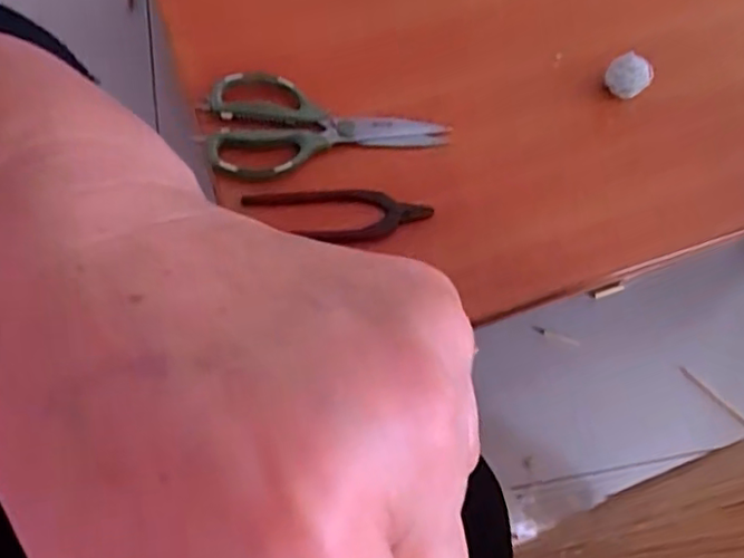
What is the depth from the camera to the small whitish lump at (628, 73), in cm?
63.7
